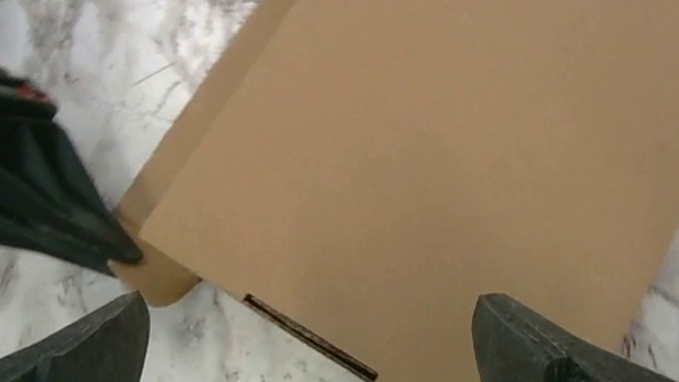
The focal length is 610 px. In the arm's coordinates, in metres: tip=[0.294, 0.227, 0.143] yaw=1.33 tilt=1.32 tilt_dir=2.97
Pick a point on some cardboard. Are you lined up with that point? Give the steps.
Cardboard: at (489, 92)
Where the gripper would land if it went straight down: (365, 358)
Gap right in the image ~ 0.052 m
Gap up in the image ~ 0.095 m
Image right, in the arm's axes = (cos(yaw), sin(yaw)) = (cos(1.33), sin(1.33)) = (0.238, 0.971)
Image up, in the arm's axes = (-sin(yaw), cos(yaw)) = (-0.971, 0.238)
Move = gap right * image right + gap up * image up = 0.052 * (0.238, 0.971) + 0.095 * (-0.971, 0.238) = (-0.080, 0.073) m
Target = tip + move = (0.294, 0.227) + (-0.080, 0.073) = (0.214, 0.300) m
Length of the move = sqrt((-0.080)**2 + 0.073**2) = 0.108 m
Lined up (within 0.02 m)? 0.108 >= 0.02, so no
